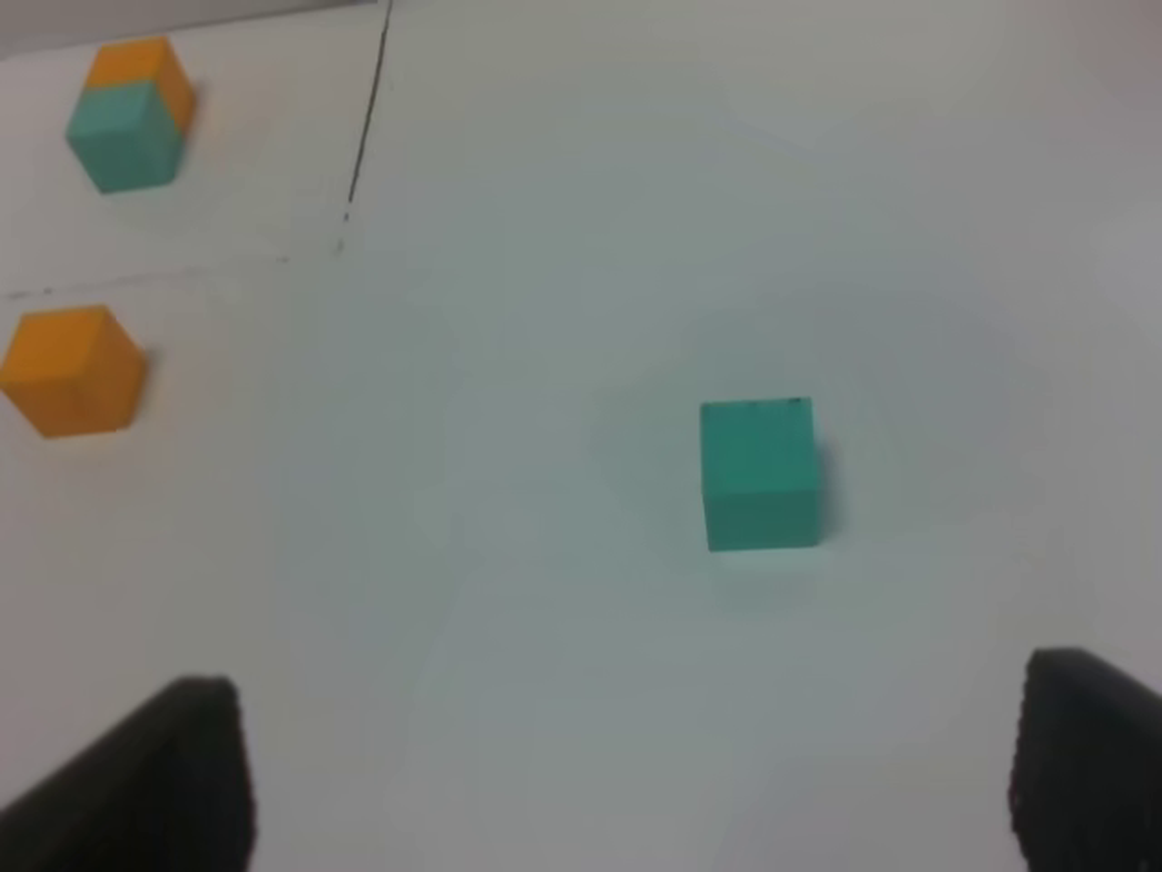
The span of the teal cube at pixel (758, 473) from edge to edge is 1.6 inches.
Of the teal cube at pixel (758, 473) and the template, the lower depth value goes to the teal cube.
